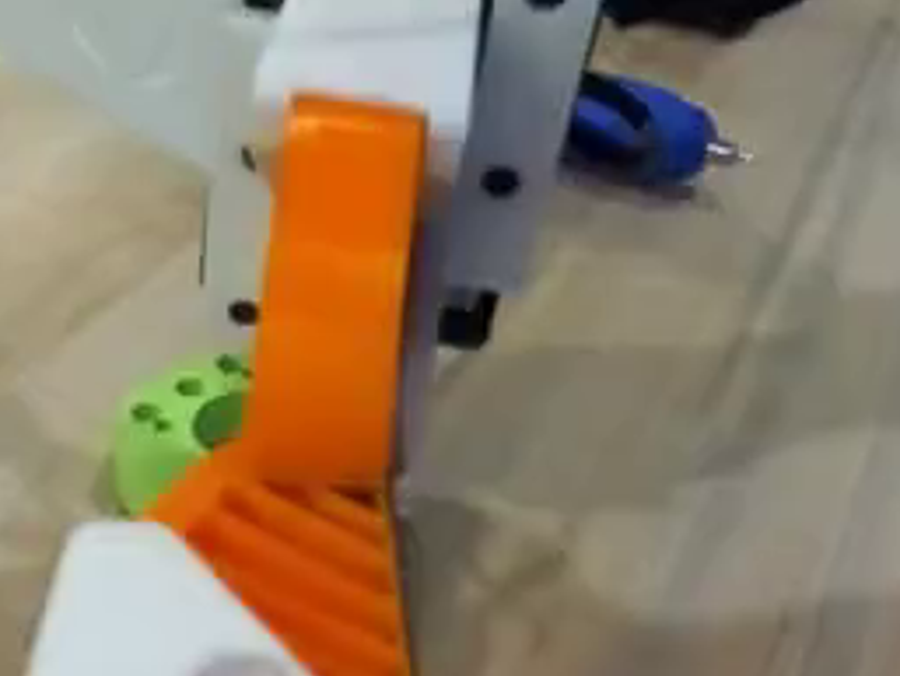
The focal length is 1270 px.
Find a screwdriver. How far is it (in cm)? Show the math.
Pixel: (642, 134)
Opposite edges: (636, 184), (668, 87)
Size in pixels = sqrt((668 - 636)**2 + (184 - 87)**2) = 102 px
True size ~ 4.6 cm
Distance = focal length * true size / size in pixels = 1270 * 4.6 / 102 = 57.3 cm
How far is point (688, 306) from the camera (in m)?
0.534
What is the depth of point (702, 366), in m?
0.499
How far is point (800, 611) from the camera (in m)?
0.396
